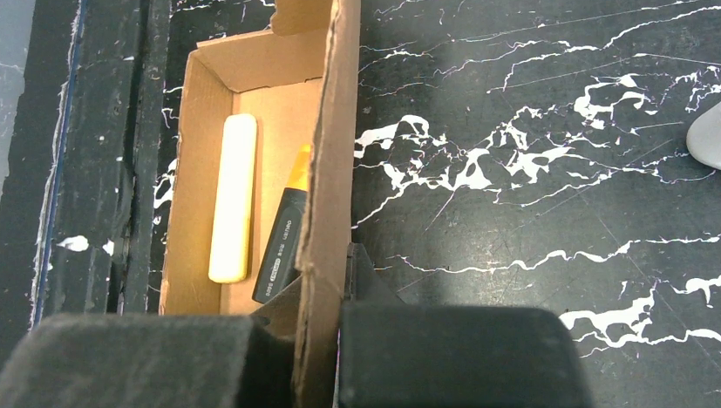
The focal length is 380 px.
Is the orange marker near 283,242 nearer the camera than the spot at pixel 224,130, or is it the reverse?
Going with the orange marker near 283,242.

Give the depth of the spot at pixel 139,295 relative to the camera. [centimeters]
Its depth is about 28.3 cm.

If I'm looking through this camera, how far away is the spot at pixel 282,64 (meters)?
The spot at pixel 282,64 sits about 0.256 m away.

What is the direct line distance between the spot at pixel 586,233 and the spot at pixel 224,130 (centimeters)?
I get 24.3 cm.

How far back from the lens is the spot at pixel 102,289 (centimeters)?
Its depth is about 29.3 cm.

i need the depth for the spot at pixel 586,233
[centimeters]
22.2 cm from the camera.

